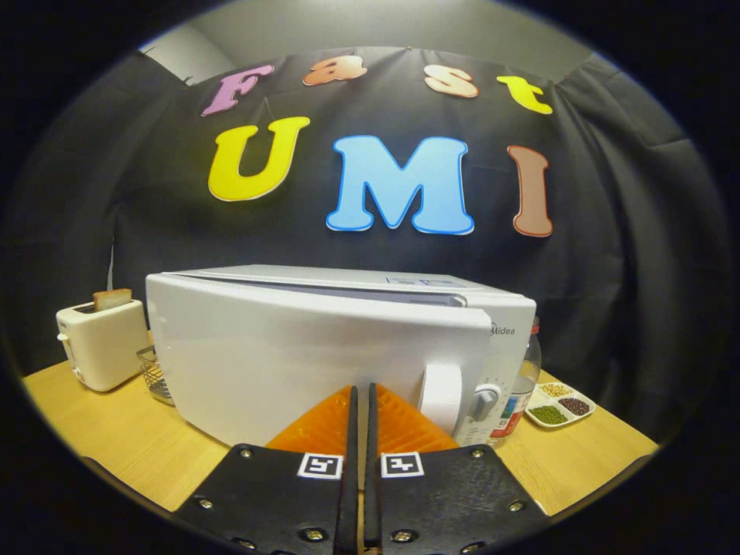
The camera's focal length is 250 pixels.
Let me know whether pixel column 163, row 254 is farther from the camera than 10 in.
yes

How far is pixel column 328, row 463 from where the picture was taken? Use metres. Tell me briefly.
Pixel column 328, row 463 appears at a camera distance of 0.059 m.

